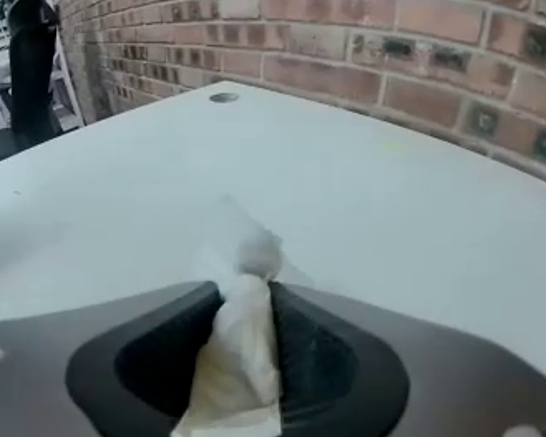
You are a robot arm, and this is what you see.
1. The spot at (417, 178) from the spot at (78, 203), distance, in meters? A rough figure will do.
Looks like 0.36 meters.
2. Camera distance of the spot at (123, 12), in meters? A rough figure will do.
0.59 meters or so.
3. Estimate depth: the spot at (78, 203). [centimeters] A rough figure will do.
Roughly 20 centimeters.
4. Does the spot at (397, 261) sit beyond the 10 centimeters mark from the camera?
Yes.
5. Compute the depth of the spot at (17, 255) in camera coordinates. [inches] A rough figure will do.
About 6 inches from the camera.
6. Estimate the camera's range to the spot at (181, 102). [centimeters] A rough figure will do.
40 centimeters from the camera.
